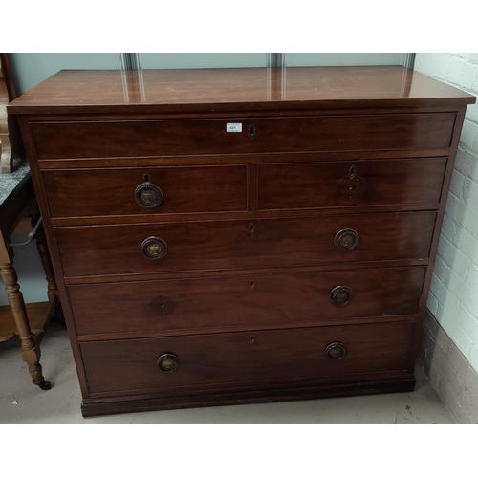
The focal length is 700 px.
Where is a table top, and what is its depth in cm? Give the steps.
Pixel: (233, 89)
Edges: (8, 108), (474, 97)
Size in pixels = sqrt((474 - 8)**2 + (108 - 97)**2) = 466 px
Physical size ~ 125.0 cm
Depth = focal length * physical size / size in pixels = 700 * 125.0 / 466 = 187.8 cm
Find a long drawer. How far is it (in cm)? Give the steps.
Pixel: (242, 139)
Edges: (35, 141), (451, 130)
Size in pixels = sqrt((451 - 35)**2 + (141 - 130)**2) = 416 px
Physical size ~ 107.0 cm
Depth = focal length * physical size / size in pixels = 700 * 107.0 / 416 = 180.0 cm
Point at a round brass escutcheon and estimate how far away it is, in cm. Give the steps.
Pixel: (148, 195)
Edges: (136, 188), (161, 202)
Size in pixels = sqrt((161 - 136)**2 + (202 - 188)**2) = 29 px
Physical size ~ 7.4 cm
Depth = focal length * physical size / size in pixels = 700 * 7.4 / 29 = 178.6 cm
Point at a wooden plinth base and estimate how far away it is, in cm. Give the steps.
Pixel: (239, 396)
Edges: (81, 407), (414, 384)
Size in pixels = sqrt((414 - 81)**2 + (407 - 384)**2) = 334 px
Physical size ~ 103.4 cm
Depth = focal length * physical size / size in pixels = 700 * 103.4 / 334 = 216.7 cm
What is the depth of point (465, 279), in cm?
208.1
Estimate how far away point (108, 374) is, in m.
2.089
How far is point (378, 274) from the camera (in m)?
2.028
